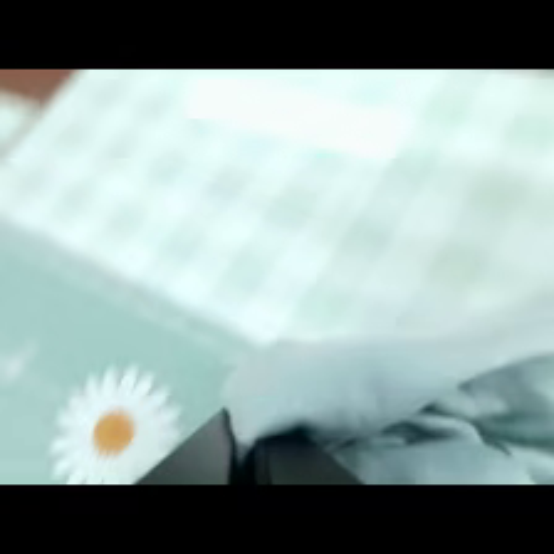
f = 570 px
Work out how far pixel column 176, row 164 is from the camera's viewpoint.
60.0 centimeters.
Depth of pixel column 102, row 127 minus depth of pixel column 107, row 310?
10.4 centimeters.
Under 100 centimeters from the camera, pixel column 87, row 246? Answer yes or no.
Yes.
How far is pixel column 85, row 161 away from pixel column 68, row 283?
15.1 centimeters.
